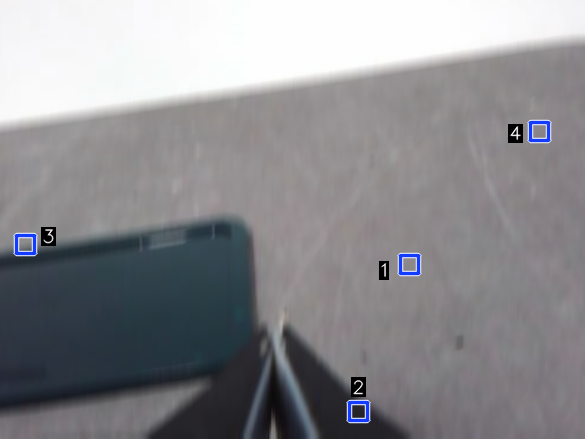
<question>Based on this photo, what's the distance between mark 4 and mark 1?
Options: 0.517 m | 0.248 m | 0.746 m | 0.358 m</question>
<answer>0.248 m</answer>
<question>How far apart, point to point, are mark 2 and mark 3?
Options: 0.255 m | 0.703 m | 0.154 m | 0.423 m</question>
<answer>0.423 m</answer>
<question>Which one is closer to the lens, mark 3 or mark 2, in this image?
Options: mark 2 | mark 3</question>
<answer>mark 2</answer>
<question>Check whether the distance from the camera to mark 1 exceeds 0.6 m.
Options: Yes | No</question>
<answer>No</answer>
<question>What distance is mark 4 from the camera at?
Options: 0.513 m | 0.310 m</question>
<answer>0.513 m</answer>
